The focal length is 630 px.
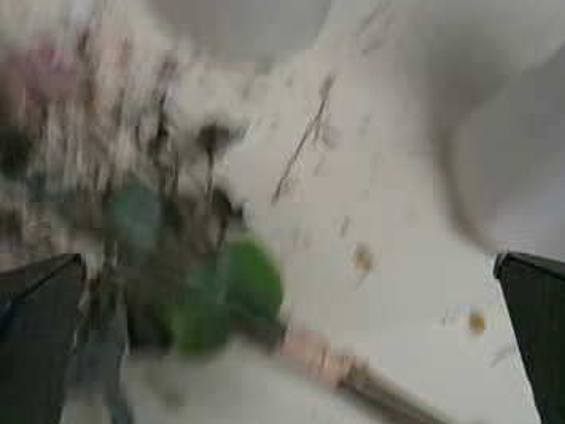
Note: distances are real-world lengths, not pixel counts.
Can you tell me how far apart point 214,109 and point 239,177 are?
31mm

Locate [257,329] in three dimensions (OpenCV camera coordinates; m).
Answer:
(-0.008, 0.034, 0.180)

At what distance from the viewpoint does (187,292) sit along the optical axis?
0.169 metres

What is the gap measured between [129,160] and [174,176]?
1.8 centimetres

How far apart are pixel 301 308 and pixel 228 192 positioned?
49 millimetres

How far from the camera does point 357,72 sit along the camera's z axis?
266 mm

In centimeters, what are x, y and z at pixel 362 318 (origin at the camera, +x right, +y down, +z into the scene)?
(2.7, 3.7, 21.8)

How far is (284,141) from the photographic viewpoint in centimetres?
24.1

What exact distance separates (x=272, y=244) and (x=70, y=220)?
0.281 feet

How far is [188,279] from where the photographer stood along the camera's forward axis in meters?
0.170

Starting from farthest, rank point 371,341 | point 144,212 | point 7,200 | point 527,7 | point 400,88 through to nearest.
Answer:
point 527,7 > point 400,88 > point 371,341 > point 144,212 > point 7,200

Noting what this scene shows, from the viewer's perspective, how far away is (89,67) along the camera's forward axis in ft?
0.526

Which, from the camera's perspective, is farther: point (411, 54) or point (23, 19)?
point (411, 54)

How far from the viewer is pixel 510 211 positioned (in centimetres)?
22.1

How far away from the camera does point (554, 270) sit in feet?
0.303

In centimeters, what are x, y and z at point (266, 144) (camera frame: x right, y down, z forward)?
(-0.6, -2.5, 23.9)

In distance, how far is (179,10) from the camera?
0.236 m

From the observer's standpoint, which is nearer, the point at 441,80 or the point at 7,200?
the point at 7,200

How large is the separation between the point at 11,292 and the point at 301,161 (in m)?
0.171

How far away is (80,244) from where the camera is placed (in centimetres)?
15.2

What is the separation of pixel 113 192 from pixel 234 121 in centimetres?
8.7

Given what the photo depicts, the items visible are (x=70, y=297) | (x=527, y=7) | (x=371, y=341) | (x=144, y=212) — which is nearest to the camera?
(x=70, y=297)

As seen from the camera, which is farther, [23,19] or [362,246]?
[362,246]
